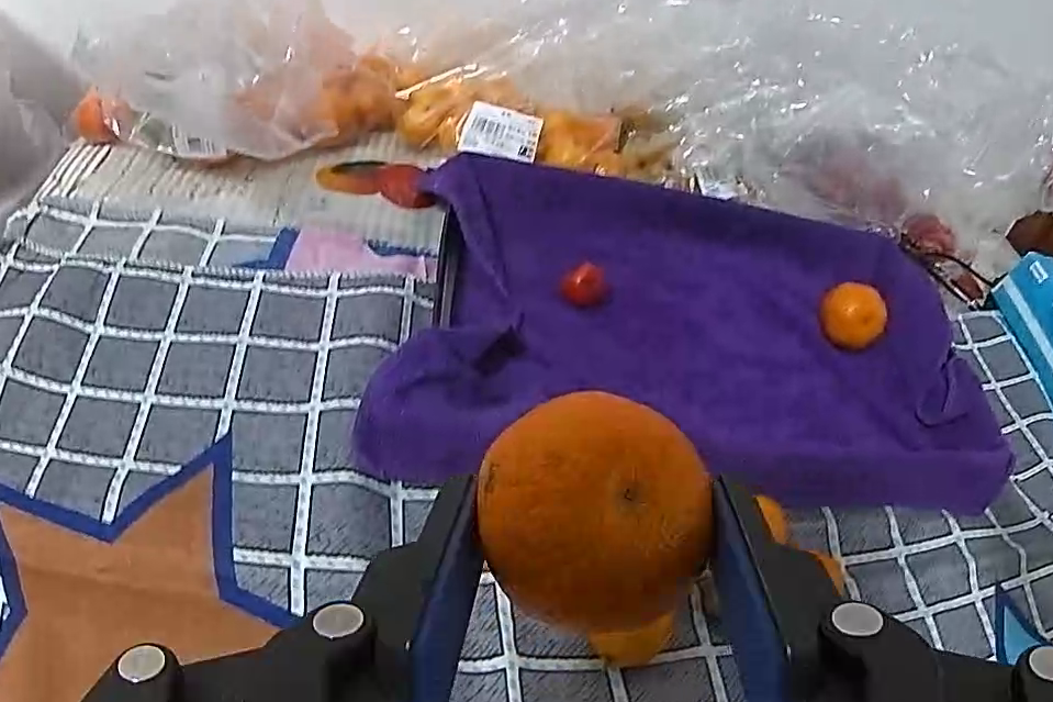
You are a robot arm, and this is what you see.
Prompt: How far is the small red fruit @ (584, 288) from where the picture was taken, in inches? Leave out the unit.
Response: 14.4

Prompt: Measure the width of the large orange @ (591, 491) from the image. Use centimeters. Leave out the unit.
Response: 3.8

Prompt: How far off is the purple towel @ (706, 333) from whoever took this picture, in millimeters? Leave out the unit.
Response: 392

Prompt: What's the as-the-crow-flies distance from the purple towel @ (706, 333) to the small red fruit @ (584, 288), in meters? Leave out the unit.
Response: 0.079

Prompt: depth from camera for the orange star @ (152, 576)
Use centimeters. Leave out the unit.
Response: 20.3

